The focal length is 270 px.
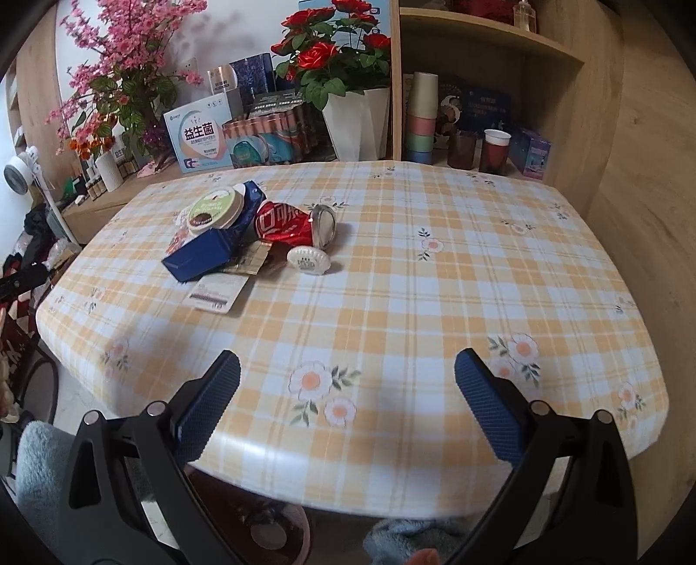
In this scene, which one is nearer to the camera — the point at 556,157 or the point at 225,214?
the point at 225,214

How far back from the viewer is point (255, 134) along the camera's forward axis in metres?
0.553

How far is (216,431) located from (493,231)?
43.3 centimetres

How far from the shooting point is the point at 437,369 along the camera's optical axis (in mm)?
225

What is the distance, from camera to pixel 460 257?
325 mm

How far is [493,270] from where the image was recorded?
0.305 m

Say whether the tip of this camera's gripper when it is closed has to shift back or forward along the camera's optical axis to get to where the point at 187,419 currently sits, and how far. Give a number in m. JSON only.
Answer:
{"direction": "back", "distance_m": 0.068}

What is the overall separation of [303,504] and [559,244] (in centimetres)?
48.8

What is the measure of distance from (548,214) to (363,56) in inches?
18.65

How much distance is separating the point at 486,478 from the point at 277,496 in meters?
0.173

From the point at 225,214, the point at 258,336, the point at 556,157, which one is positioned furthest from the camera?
the point at 556,157

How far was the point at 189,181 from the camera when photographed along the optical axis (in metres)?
0.596

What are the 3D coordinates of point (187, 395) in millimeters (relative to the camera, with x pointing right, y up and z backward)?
(-53, -38, -71)

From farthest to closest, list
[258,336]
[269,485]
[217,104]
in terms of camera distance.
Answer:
[217,104]
[258,336]
[269,485]

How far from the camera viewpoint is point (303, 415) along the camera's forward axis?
20.3 centimetres

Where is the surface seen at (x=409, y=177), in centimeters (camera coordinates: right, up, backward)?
(12.1, 20.0, -49.4)

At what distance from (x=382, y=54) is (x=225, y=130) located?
0.423 m

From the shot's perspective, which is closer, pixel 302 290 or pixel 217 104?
pixel 302 290

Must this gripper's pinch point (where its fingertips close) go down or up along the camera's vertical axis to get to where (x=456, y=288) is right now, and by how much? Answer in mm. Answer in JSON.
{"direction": "up", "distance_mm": 25}

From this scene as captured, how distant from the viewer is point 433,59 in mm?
579

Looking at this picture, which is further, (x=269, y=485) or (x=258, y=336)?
(x=258, y=336)

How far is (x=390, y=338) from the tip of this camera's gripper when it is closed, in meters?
0.131

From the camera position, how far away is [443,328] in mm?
255

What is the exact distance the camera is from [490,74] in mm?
556

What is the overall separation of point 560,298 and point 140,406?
512 mm

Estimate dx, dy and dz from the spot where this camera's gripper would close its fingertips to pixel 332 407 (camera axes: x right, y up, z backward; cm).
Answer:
(-1.5, -7.2, -7.9)

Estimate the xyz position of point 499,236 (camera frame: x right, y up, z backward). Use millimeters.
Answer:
(224, 62, -352)
